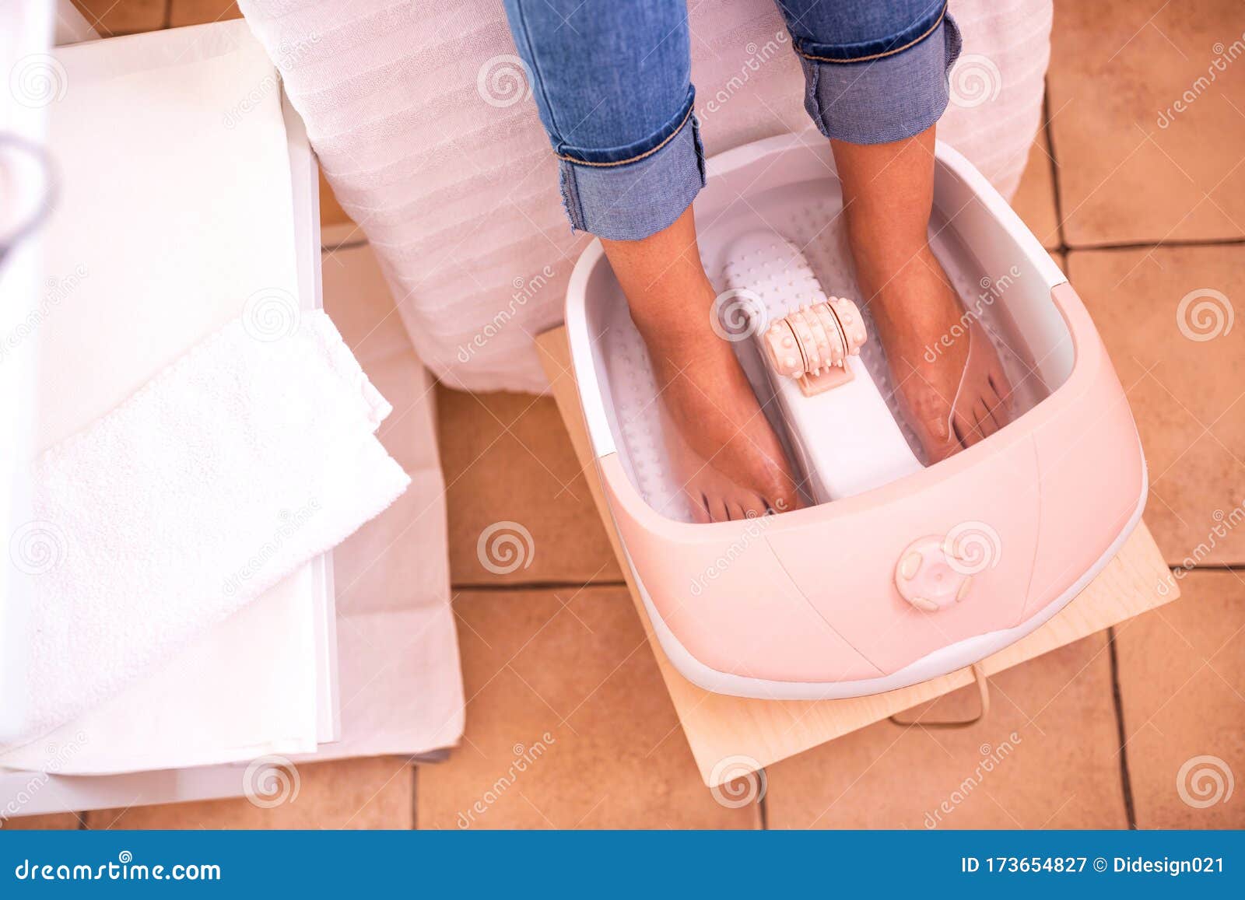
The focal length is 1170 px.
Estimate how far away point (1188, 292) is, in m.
1.295
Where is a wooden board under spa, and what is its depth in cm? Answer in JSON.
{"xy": [846, 716], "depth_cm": 98.5}
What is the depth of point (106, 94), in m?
0.865
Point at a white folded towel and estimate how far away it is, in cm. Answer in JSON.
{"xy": [194, 503], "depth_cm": 77.6}
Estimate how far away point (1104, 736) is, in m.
1.212
